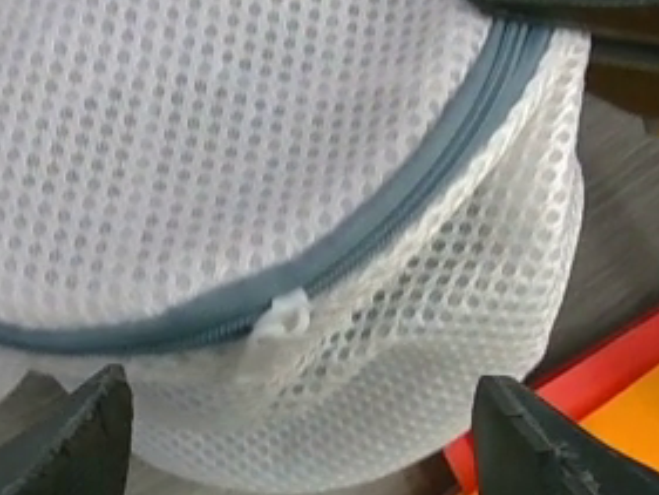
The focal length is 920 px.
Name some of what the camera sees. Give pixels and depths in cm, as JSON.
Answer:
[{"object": "bag", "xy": [165, 106], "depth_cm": 17.7}]

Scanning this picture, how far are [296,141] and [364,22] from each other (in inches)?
1.08

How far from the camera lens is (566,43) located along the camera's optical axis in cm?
18.2

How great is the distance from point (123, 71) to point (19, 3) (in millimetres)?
28

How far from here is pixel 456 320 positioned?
0.20 metres

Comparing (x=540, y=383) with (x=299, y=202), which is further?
(x=540, y=383)

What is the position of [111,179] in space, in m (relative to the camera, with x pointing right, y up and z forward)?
(-0.041, 0.013, 0.173)

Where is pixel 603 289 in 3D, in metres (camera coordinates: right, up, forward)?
(0.119, -0.018, 0.398)

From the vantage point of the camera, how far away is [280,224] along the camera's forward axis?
170 mm

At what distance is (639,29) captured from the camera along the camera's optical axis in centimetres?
18.7

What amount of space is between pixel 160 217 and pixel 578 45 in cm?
8.9

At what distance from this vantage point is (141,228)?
17.0 cm

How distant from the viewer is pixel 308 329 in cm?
17.2

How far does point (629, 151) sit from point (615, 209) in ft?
0.11

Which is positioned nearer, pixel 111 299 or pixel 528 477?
pixel 528 477

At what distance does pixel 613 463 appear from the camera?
0.10m

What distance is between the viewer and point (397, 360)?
205 millimetres
